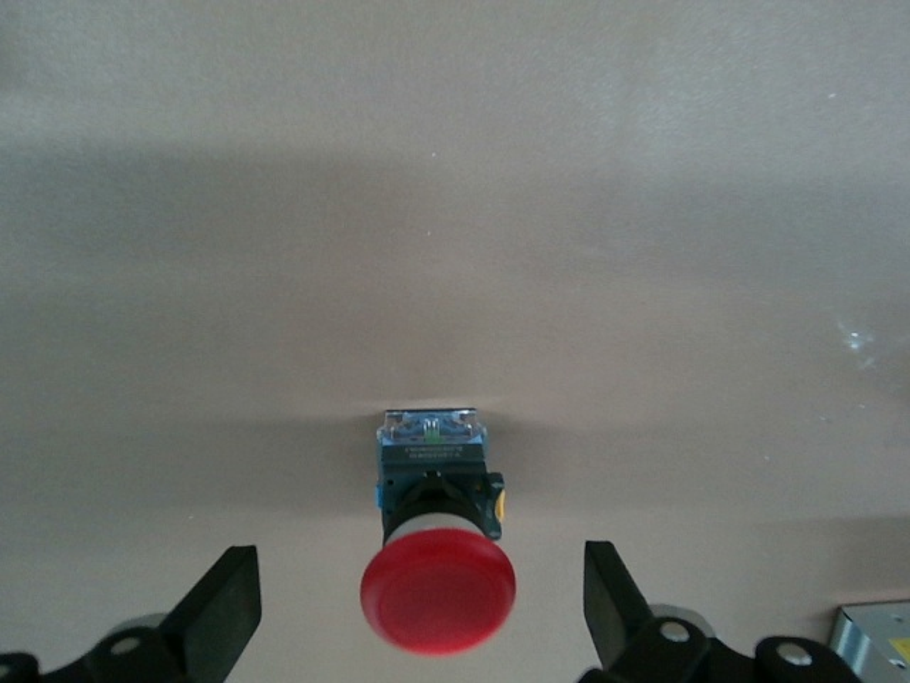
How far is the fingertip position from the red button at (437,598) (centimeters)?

Approx. 3.4 cm.

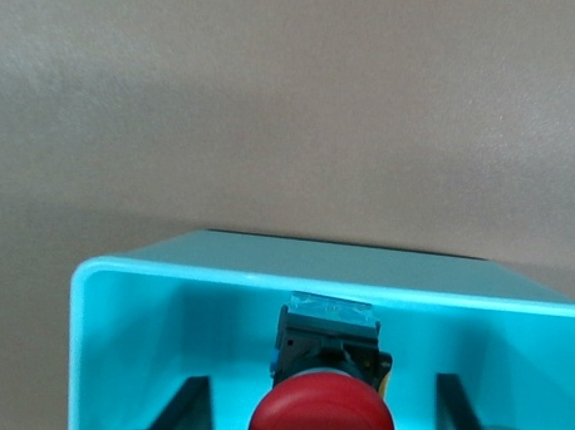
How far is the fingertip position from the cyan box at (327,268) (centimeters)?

Approx. 5.0 cm.

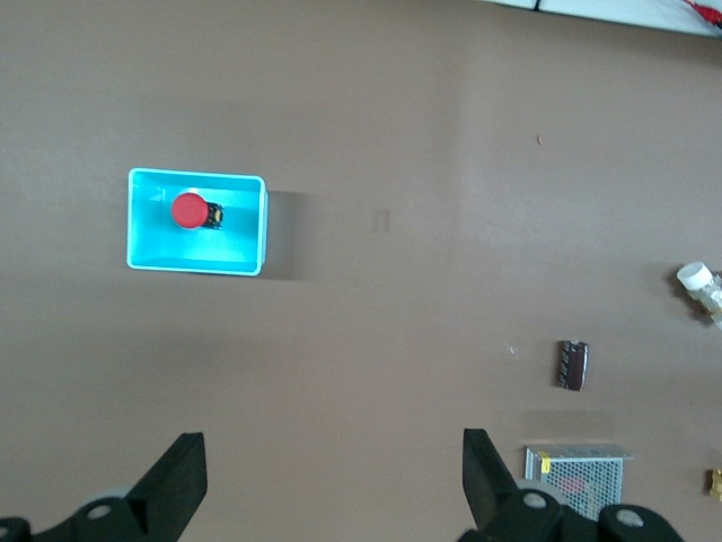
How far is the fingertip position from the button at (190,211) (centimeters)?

Approx. 37.2 cm.

